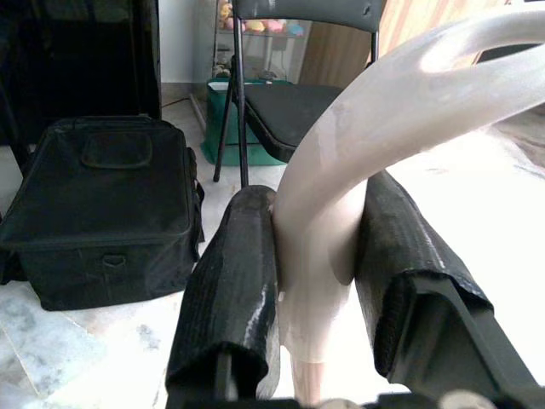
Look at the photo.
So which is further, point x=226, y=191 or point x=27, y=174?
point x=226, y=191

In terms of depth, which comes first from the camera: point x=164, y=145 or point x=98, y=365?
point x=98, y=365

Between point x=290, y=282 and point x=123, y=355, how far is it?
32.8 inches

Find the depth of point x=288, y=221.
2.7 inches

